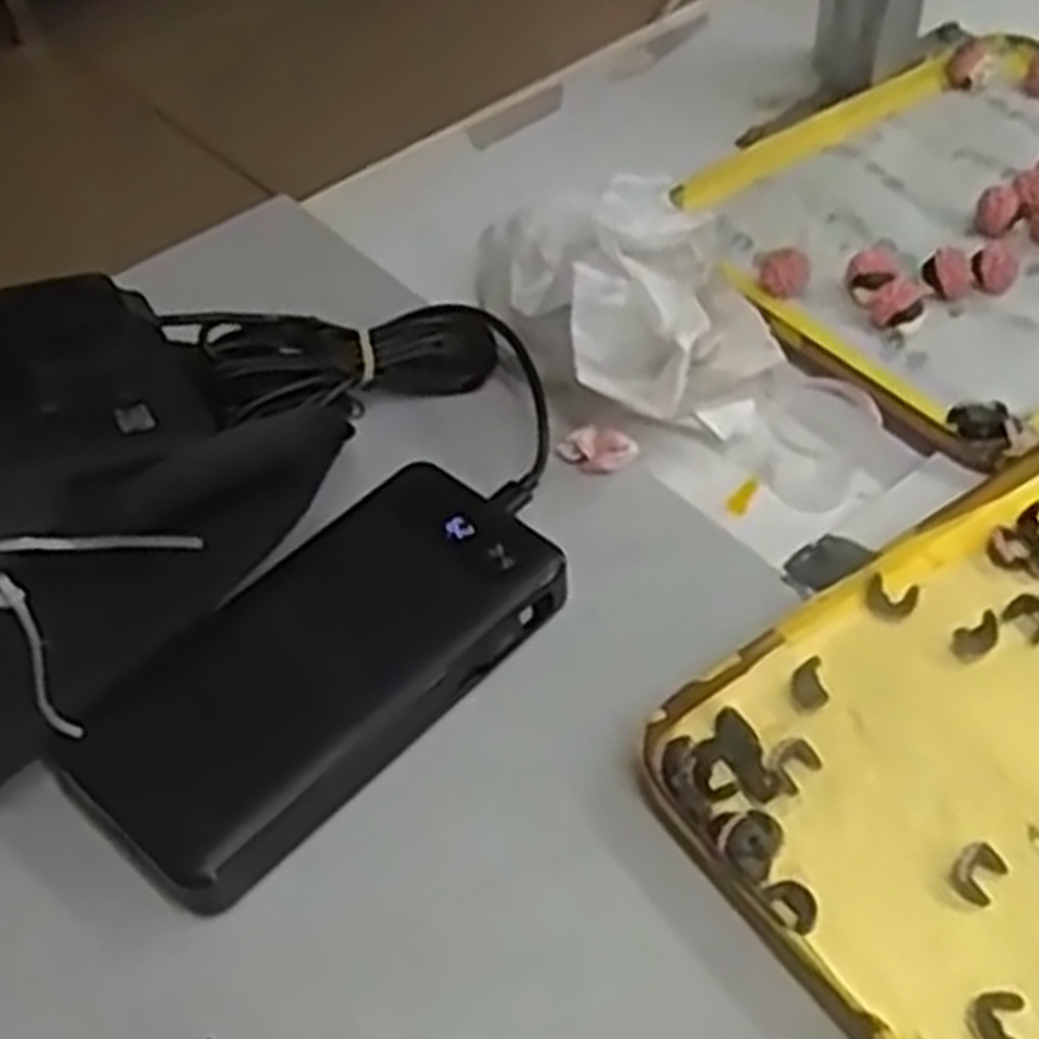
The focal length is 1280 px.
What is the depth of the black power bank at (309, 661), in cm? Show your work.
Edges: (127, 850), (505, 508)
Physical size ≈ 16.1 cm
Size in the image = √((505 − 127)² + (850 − 508)²) = 510 px
Depth = focal length × physical size ÷ size in the image = 1280 × 16.1 ÷ 510 = 40.4 cm
